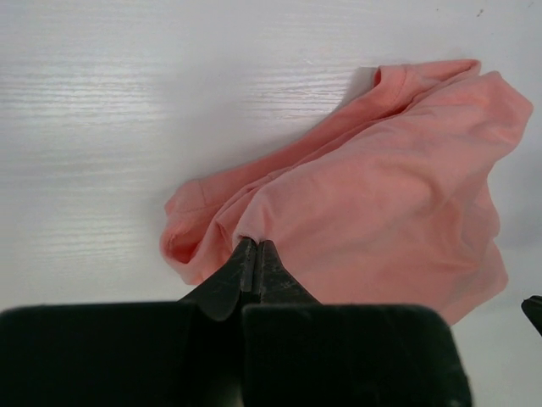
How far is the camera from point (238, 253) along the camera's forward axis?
0.122 metres

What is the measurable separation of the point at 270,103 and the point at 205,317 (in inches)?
7.82

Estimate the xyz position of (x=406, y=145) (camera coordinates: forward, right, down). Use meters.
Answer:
(0.218, 0.088, -0.041)

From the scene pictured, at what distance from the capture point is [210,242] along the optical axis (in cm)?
20.6

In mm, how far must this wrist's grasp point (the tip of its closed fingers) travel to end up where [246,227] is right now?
16

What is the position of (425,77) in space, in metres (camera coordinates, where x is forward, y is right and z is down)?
(0.234, 0.108, -0.093)

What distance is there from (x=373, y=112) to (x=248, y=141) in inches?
3.54

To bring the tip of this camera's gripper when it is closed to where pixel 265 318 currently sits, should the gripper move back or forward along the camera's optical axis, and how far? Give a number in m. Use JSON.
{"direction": "back", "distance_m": 0.116}

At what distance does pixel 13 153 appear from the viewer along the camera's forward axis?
0.634 feet

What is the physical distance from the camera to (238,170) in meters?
0.222

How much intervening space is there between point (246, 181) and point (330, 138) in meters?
0.066

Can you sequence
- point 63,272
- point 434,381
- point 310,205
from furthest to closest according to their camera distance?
point 63,272 → point 310,205 → point 434,381

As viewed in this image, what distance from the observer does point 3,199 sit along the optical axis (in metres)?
0.199

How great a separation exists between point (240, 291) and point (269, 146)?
0.156 meters

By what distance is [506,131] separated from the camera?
9.31 inches

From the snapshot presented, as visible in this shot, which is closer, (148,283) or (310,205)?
(310,205)

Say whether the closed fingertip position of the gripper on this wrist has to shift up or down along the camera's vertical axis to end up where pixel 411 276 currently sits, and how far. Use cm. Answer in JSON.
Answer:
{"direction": "down", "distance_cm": 4.0}

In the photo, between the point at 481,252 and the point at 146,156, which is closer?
the point at 146,156

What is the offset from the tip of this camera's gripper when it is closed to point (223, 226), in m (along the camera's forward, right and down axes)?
(0.048, -0.024, -0.005)

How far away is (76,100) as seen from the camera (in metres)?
0.193

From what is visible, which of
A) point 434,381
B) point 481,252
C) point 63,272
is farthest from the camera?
point 481,252

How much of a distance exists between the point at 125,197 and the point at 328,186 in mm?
131

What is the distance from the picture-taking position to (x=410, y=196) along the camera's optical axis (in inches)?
8.94

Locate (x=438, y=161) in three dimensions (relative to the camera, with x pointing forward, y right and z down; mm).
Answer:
(222, 111, -31)

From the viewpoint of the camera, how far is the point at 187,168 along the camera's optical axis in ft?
0.722

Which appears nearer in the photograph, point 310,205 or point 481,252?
point 310,205

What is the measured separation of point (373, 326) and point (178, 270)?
0.201 m
